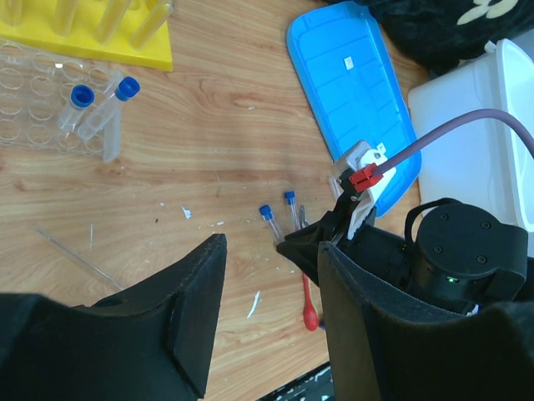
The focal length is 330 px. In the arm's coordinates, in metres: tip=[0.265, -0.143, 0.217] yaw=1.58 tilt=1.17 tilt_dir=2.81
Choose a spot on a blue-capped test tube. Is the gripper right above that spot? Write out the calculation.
Blue-capped test tube: pixel (268, 216)
Spot straight below the gripper: (136, 250)
Error right in the picture ≈ 0.152 m
Error up in the picture ≈ 0.049 m
Picture right, in the arm's axes = (cos(yaw), sin(yaw)) = (cos(1.58), sin(1.58)) = (-0.009, 1.000)
Picture up, in the arm's axes = (-sin(yaw), cos(yaw)) = (-1.000, -0.009)
Move = error right × picture right + error up × picture up = 0.152 × (-0.009, 1.000) + 0.049 × (-1.000, -0.009) = (-0.050, 0.152) m
Goal = tip + move = (0.265, -0.143) + (-0.050, 0.152) = (0.215, 0.009) m
Distance to move = √((-0.050)² + 0.152²) = 0.160 m
Lined up (within 0.02 m)? 0.160 ≥ 0.02, so no
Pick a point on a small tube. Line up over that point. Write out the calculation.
Small tube: pixel (139, 35)
Spot straight below the gripper: (136, 250)
Error right in the picture ≈ -0.029 m
Error up in the picture ≈ 0.191 m
Picture right, in the arm's axes = (cos(yaw), sin(yaw)) = (cos(1.58), sin(1.58)) = (-0.009, 1.000)
Picture up, in the arm's axes = (-sin(yaw), cos(yaw)) = (-1.000, -0.009)
Move = error right × picture right + error up × picture up = -0.029 × (-0.009, 1.000) + 0.191 × (-1.000, -0.009) = (-0.191, -0.031) m
Goal = tip + move = (0.265, -0.143) + (-0.191, -0.031) = (0.074, -0.174) m
Distance to move = √((-0.191)² + (-0.031)²) = 0.193 m
Lined up before the move (within 0.02 m)? 0.193 ≥ 0.02, so no
